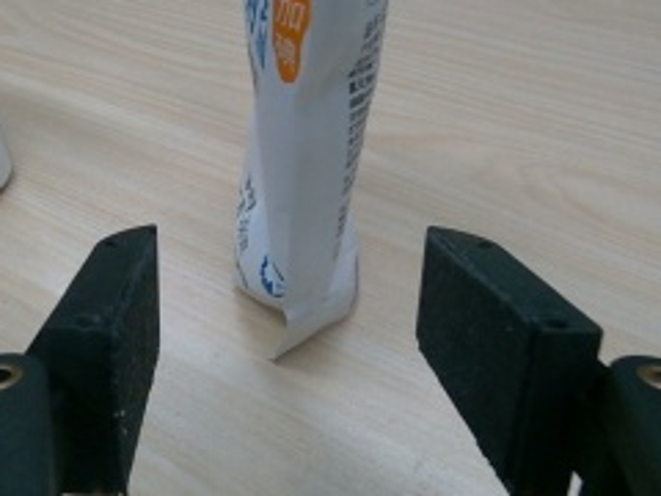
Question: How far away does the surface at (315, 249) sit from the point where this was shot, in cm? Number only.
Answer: 14.2

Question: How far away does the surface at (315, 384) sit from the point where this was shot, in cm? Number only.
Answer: 18.4

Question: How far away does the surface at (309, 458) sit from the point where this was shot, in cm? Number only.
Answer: 16.8

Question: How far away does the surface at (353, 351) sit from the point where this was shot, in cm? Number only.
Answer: 19.4

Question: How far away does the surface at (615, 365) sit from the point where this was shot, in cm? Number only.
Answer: 7.4

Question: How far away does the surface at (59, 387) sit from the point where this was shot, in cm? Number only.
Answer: 6.8

